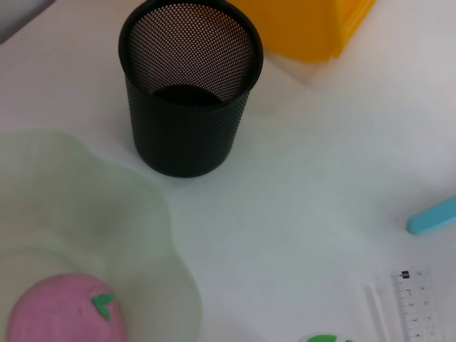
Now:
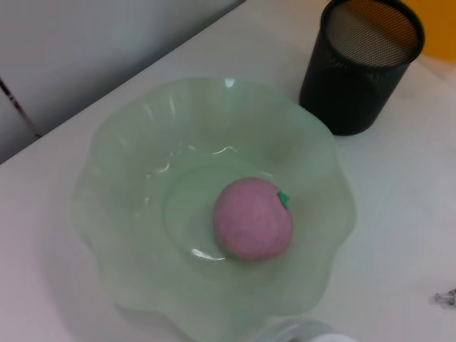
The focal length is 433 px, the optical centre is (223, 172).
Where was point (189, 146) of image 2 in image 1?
out of view
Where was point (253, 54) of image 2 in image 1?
[64, 77]
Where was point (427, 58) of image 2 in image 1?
[284, 59]
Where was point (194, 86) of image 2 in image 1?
out of view
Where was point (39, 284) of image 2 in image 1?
out of view
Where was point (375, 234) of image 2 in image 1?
[243, 305]
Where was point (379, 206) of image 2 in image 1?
[245, 265]
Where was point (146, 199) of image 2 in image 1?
out of view
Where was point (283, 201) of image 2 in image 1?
[102, 308]
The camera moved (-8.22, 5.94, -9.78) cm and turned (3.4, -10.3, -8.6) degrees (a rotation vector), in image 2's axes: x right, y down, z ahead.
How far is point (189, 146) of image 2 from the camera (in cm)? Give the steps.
In image 1: out of view, so can't triangulate
Depth by eye ≈ 40.9 cm
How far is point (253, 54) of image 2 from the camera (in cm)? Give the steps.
In image 1: (64, 77)
Lens distortion: small
With the camera's turn undone = (64, 77) rotated by (-3.4, 10.3, 8.6) degrees = (162, 91)
Shift in x = 162 − 253 = -91 px
Pixels from centre = 162 − 223 = -61 px
Depth = (focal length × move right − pixels from centre × move ahead) / shift = (433 × (-8.22) − (-61) × (-9.78)) / (-91) = (-3559.26 − 596.58) / (-91) = -4155.84 / (-91) = 45.7 cm
